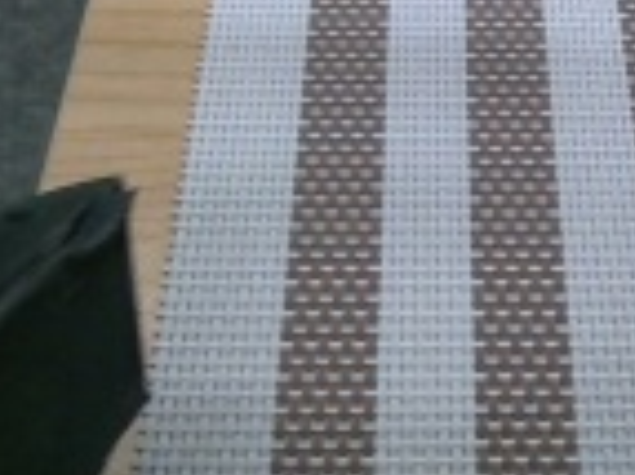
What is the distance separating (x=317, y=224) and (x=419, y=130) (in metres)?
0.019

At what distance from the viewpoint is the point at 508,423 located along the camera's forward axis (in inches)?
4.31

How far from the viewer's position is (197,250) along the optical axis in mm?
124

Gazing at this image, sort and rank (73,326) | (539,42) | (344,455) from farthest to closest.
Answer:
(539,42) > (344,455) > (73,326)

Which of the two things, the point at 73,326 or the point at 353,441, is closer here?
the point at 73,326

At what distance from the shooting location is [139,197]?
0.425 ft

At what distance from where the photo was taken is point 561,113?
0.422 ft

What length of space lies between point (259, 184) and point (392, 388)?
0.033 metres

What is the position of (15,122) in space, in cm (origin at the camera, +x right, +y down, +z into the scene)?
(-28.1, -11.2, 96.3)

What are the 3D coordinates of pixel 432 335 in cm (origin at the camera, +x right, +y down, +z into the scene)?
(1.4, 1.2, 11.6)

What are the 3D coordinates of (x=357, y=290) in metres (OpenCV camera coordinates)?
(0.005, 0.006, 0.119)

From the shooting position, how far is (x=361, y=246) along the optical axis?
0.401ft

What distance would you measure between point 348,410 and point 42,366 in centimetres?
4.6

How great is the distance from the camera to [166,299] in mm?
122

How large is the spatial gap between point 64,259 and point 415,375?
5.0 cm

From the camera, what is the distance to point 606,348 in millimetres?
112

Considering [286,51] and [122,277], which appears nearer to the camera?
[122,277]

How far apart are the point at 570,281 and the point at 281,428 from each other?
3.9cm

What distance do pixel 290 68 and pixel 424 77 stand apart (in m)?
0.019

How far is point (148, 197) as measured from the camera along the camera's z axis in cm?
12.9

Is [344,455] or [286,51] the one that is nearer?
[344,455]

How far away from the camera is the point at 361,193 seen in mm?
126

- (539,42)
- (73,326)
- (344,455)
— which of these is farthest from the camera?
(539,42)
